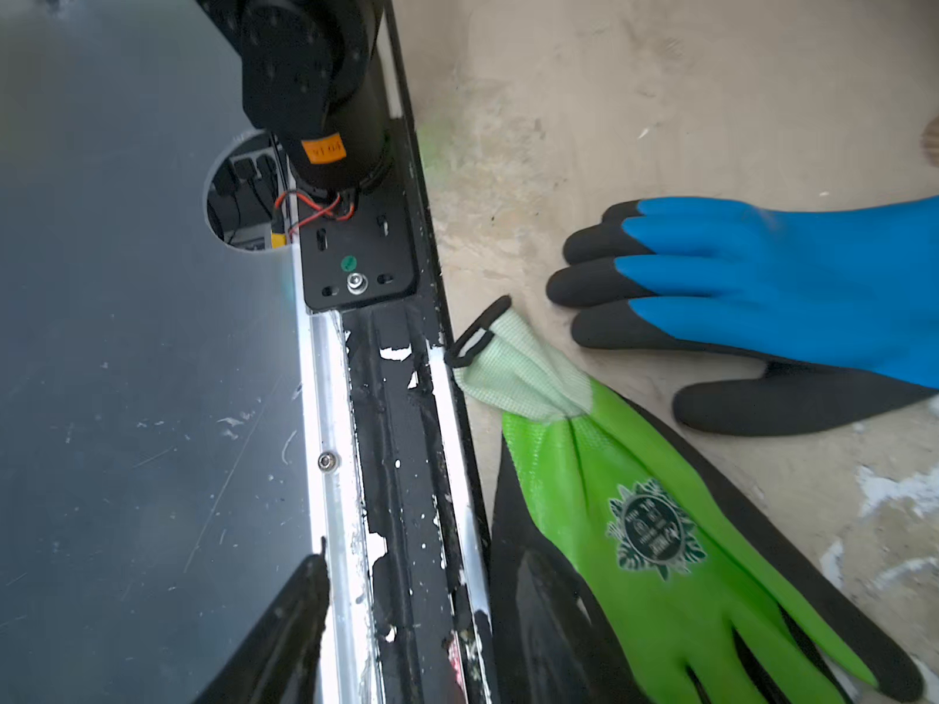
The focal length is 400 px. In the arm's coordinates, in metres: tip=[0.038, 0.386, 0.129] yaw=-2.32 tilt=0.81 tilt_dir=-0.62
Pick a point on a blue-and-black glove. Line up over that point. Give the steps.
Blue-and-black glove: pixel (850, 297)
Going straight down, the gripper lands at: (451, 534)
Gap right in the picture ≈ 0.174 m
Gap up in the picture ≈ 0.092 m
Picture right, in the arm's axes = (cos(yaw), sin(yaw)) = (cos(-2.32), sin(-2.32)) = (-0.681, -0.732)
Picture up, in the arm's axes = (-sin(yaw), cos(yaw)) = (0.732, -0.681)
Move = gap right × picture right + gap up × picture up = 0.174 × (-0.681, -0.732) + 0.092 × (0.732, -0.681) = (-0.051, -0.190) m
Target = tip + move = (0.038, 0.386) + (-0.051, -0.190) = (-0.013, 0.196) m
Length of the move = √((-0.051)² + (-0.190)²) = 0.197 m
Lined up already (within 0.02 m)? 0.197 ≥ 0.02, so no
